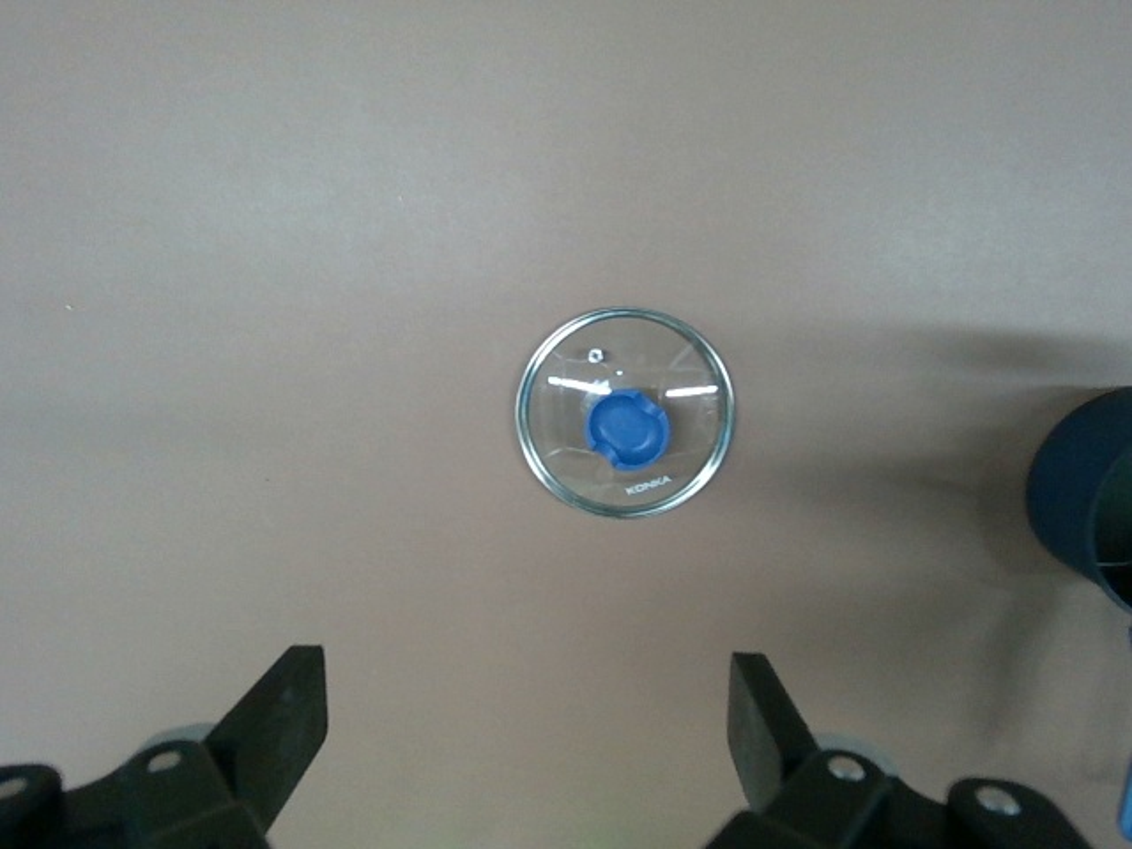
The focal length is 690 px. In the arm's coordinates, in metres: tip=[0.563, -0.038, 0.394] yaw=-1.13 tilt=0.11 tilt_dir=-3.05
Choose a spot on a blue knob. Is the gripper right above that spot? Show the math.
Blue knob: at (627, 425)
Going straight down, the gripper lands at: (576, 417)
Offset right in the image ≈ 0.038 m
Offset up in the image ≈ 0.002 m
Image right, in the arm's axes = (cos(yaw), sin(yaw)) = (cos(-1.13), sin(-1.13)) = (0.427, -0.904)
Image up, in the arm's axes = (-sin(yaw), cos(yaw)) = (0.904, 0.427)
Move = offset right × image right + offset up × image up = 0.038 × (0.427, -0.904) + 0.002 × (0.904, 0.427) = (0.018, -0.033) m
New position = tip + move = (0.563, -0.038) + (0.018, -0.033) = (0.581, -0.071) m
Length of the move = √(0.018² + (-0.033)²) = 0.038 m
Lined up (within 0.02 m)? 0.038 ≥ 0.02, so no
